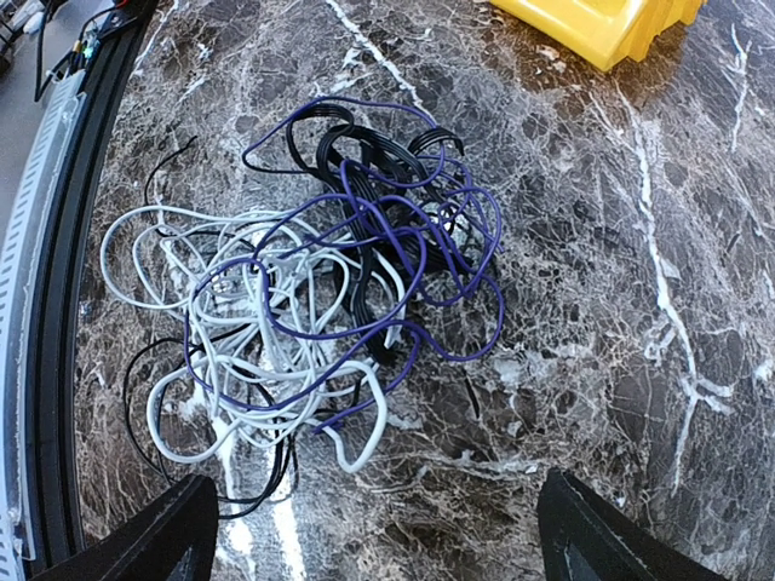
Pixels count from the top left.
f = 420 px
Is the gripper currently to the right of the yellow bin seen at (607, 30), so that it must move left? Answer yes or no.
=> No
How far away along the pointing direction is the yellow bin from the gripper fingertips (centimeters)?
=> 15.0
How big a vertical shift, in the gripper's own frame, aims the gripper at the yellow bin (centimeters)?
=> 14.0 up
